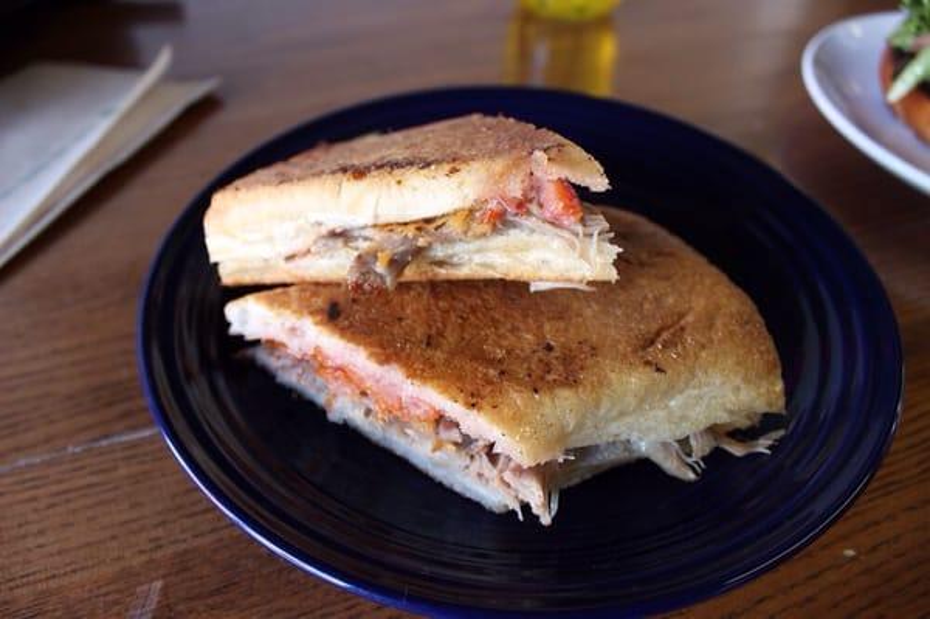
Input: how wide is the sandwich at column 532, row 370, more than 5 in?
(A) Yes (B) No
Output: B
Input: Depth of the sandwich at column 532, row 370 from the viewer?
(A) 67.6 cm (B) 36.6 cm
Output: B
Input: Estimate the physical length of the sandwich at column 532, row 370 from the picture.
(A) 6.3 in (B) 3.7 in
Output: A
